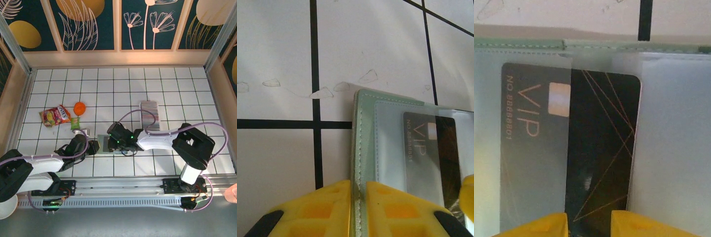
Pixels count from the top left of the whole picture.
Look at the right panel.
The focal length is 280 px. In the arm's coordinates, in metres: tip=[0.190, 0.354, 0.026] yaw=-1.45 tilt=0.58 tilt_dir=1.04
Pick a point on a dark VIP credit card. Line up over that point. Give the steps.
Dark VIP credit card: at (568, 141)
Where the gripper would land: (599, 216)
Error right in the picture: about -0.012 m
Error up in the picture: about 0.027 m
Picture right, in the arm's axes = (cos(yaw), sin(yaw)) = (cos(-1.45), sin(-1.45)) = (0.121, -0.993)
Picture up, in the arm's axes = (-sin(yaw), cos(yaw)) = (0.993, 0.121)
Move = error right * picture right + error up * picture up = -0.012 * (0.121, -0.993) + 0.027 * (0.993, 0.121) = (0.025, 0.015) m
Target = tip + move = (0.190, 0.354) + (0.025, 0.015) = (0.215, 0.369) m
Distance to move = sqrt(0.025^2 + 0.015^2) = 0.029 m
Already lined up (within 0.02 m)? 0.029 >= 0.02, so no
